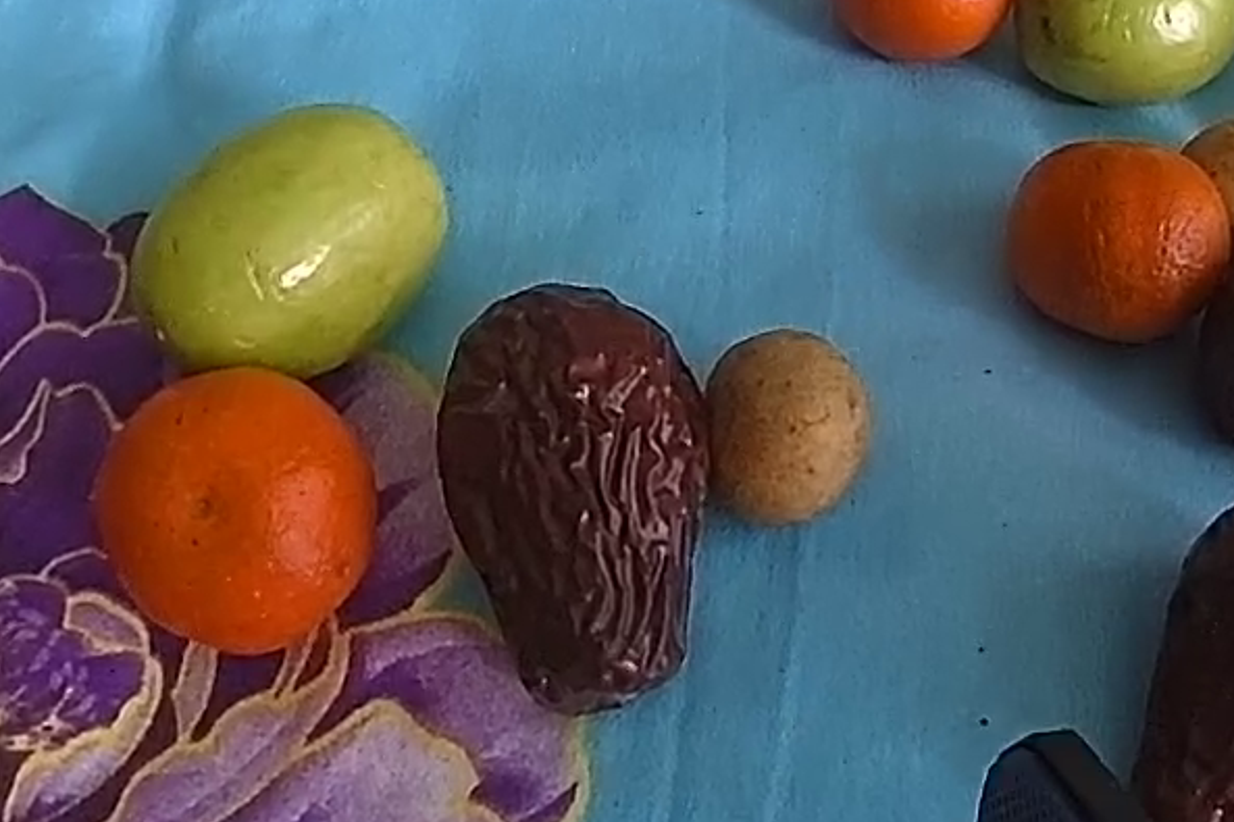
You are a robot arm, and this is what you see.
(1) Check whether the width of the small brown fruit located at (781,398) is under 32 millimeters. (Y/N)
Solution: Y
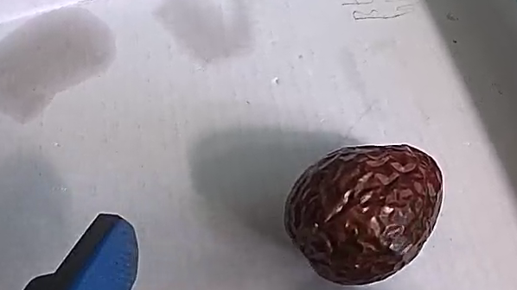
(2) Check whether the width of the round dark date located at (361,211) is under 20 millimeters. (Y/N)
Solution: N
